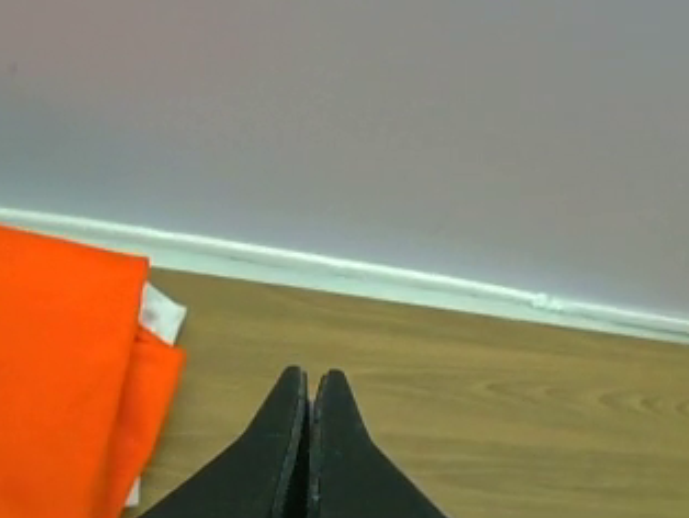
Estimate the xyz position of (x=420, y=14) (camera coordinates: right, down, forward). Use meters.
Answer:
(0.043, -0.139, 0.493)

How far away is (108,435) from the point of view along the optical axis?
0.457 meters

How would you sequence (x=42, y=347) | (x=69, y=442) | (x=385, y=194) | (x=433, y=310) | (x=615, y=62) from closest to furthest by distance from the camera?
(x=69, y=442) < (x=42, y=347) < (x=615, y=62) < (x=385, y=194) < (x=433, y=310)

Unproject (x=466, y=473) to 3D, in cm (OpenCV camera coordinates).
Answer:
(8.3, 14.5, 57.9)

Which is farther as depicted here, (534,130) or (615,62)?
(534,130)

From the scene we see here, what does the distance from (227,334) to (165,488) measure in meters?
0.120

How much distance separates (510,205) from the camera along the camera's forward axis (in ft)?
2.025

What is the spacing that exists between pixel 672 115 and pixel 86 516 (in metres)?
0.423

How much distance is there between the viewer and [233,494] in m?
0.089

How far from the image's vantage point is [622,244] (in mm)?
651

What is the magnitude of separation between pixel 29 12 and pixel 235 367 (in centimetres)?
25.7

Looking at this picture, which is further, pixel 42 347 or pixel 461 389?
pixel 461 389

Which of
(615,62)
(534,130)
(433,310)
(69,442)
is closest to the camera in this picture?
(69,442)

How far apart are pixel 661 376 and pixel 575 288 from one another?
3.76 inches

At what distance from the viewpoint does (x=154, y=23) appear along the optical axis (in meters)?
0.501

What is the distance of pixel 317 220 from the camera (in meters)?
0.632

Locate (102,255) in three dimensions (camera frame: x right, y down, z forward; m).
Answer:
(-0.148, -0.002, 0.524)

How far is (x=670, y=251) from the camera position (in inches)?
25.79

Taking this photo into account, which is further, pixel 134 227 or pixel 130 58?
pixel 134 227

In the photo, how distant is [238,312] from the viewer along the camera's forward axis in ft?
2.013

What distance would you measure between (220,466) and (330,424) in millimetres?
18

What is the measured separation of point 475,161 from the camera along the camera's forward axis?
58.4cm

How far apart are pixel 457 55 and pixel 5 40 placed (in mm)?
268
